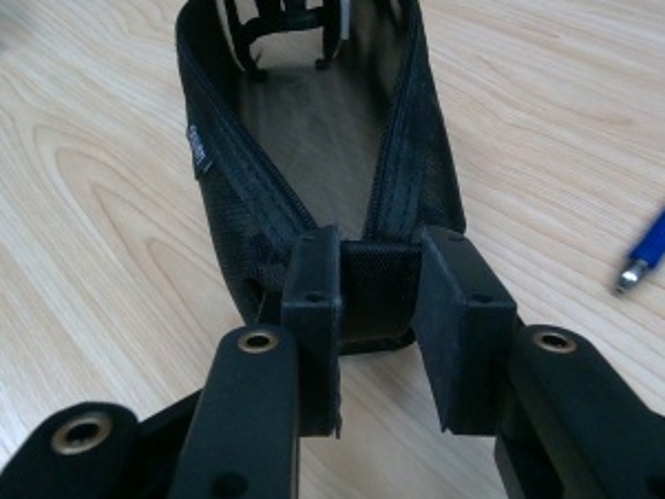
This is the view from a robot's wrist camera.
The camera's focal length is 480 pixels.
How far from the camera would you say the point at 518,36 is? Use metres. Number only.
0.315
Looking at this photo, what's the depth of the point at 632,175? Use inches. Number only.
9.0
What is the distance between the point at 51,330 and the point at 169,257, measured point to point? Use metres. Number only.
0.051
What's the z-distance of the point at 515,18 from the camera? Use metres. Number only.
0.332
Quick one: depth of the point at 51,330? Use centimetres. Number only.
18.0
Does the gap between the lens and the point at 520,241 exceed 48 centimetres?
No
